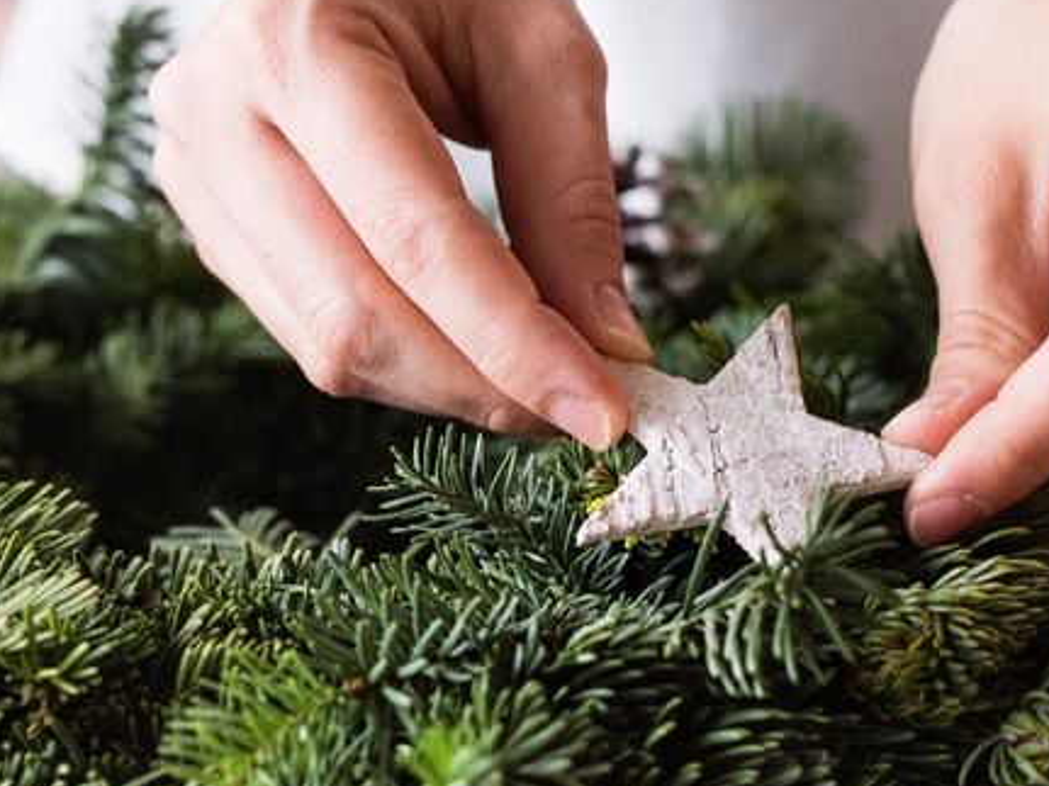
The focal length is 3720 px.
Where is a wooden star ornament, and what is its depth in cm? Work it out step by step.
Location: (741, 451)
Endpoints: (585, 521), (923, 451)
Apparent size = √((923 - 585)² + (521 - 451)²) = 345 px
Actual size ≈ 6.2 cm
Depth = focal length × actual size / apparent size = 3720 × 6.2 / 345 = 66.9 cm
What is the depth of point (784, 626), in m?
0.625
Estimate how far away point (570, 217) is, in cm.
71.0
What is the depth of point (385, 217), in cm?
67.7
